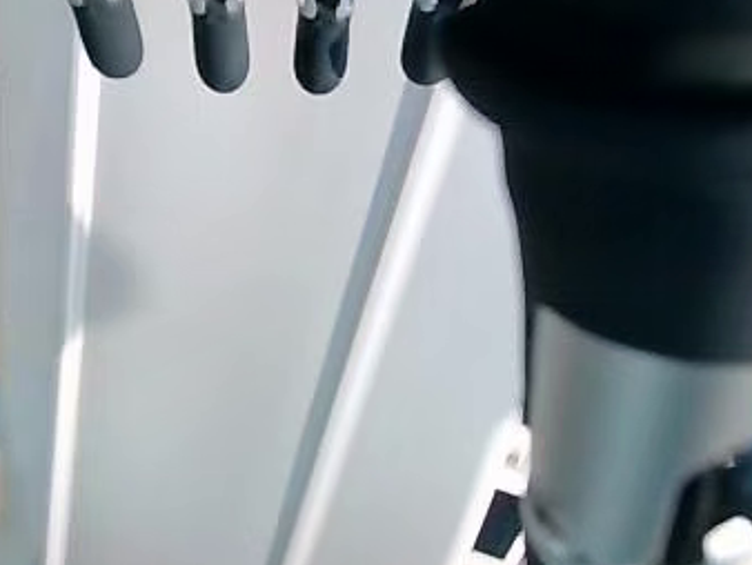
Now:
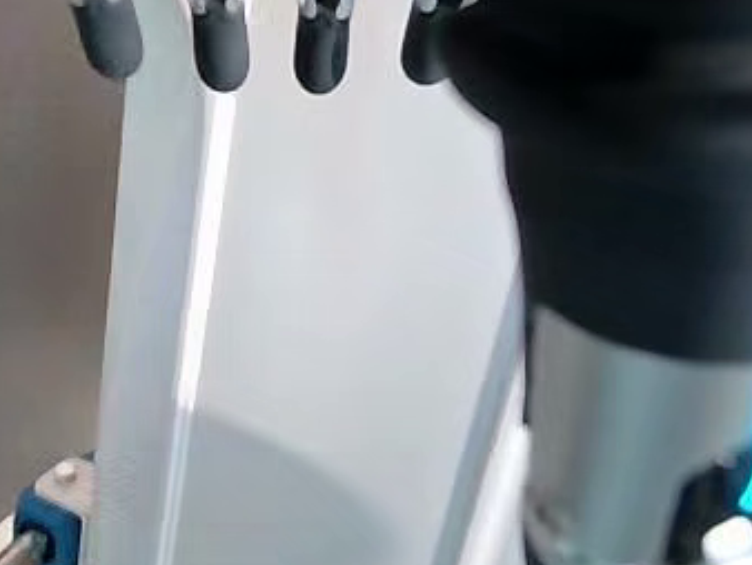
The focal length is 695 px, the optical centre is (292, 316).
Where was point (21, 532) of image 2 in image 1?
out of view
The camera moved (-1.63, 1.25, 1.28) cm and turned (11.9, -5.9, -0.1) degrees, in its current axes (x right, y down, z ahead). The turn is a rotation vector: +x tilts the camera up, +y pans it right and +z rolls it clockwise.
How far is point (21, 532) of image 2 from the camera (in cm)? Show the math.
Same point in image 1: out of view, so can't triangulate
Depth by eye ≈ 40.3 cm
